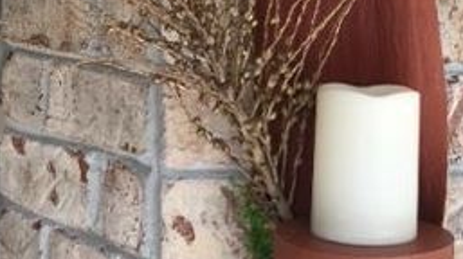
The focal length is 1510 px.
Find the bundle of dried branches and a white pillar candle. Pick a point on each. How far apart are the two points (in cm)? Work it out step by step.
Bundle of dried branches: pixel (227, 17), depth ~ 109.5 cm
White pillar candle: pixel (366, 164), depth ~ 103.9 cm
Gap across the image ~ 14.0 cm
Depth gap = 109.5 - 103.9 = 5.6 cm
Total distance = sqrt(gap across the image**2 + depth gap**2) = sqrt(14.0**2 + 5.6**2) = 15.1 cm
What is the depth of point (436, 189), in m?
1.128
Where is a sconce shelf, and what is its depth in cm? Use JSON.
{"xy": [364, 258], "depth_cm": 101.7}
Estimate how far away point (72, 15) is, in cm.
129.7
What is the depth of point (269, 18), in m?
1.121
